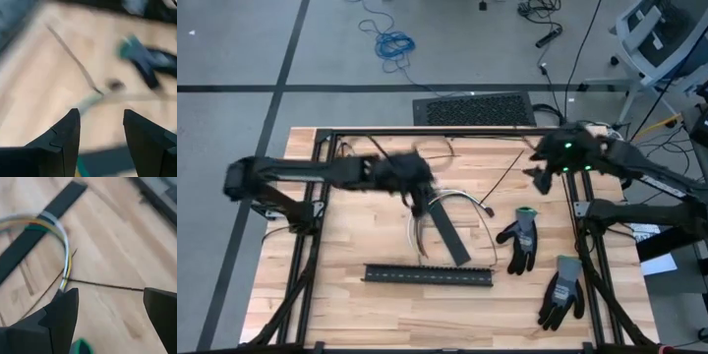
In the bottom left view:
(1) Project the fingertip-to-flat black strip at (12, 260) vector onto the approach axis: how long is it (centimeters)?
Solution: 25.1 centimetres
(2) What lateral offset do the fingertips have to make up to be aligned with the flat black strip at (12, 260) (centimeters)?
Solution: Left by 20.5 centimetres
